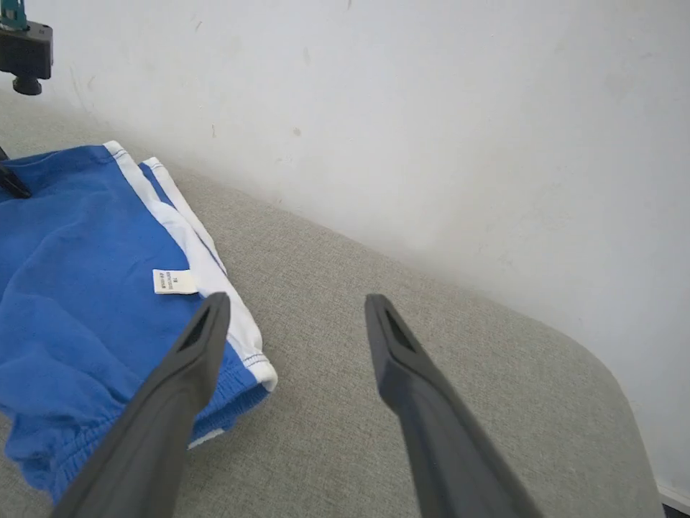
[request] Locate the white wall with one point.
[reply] (486, 108)
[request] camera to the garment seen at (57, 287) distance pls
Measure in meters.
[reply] 0.196
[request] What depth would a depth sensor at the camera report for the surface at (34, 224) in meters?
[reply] 0.227
